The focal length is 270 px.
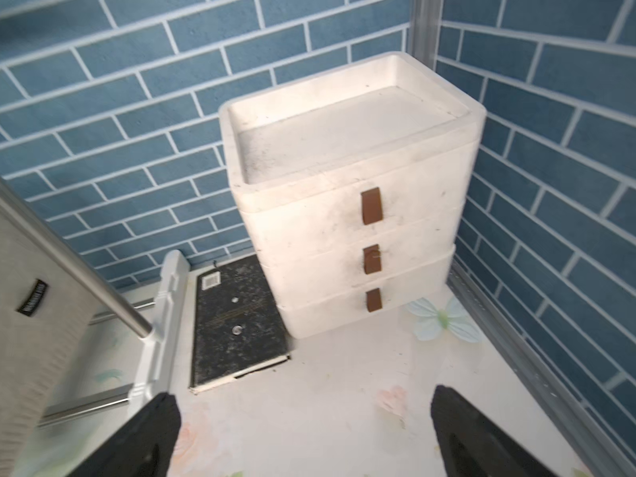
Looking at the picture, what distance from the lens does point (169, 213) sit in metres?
0.517

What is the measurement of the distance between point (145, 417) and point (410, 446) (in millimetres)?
338

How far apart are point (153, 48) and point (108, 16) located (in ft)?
0.183

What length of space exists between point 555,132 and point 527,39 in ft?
0.339

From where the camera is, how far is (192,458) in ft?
1.067

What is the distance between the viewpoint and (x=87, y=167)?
43.8 centimetres

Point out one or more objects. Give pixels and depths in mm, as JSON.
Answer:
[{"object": "drawers", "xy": [304, 231], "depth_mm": 293}]

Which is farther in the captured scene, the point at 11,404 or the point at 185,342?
the point at 185,342

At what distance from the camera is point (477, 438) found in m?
0.072

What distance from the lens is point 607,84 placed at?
0.268 meters

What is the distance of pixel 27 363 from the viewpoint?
29.5 cm

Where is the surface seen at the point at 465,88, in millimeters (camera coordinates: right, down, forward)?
(210, -200, 410)

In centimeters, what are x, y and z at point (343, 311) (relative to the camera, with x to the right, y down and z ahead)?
(3.6, 10.2, 40.0)

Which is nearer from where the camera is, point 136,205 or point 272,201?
point 272,201

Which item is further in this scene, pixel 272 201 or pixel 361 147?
pixel 361 147

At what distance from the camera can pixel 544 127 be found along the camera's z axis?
1.061 ft

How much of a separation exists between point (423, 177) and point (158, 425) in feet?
0.985

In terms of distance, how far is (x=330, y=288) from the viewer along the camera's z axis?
0.361 metres
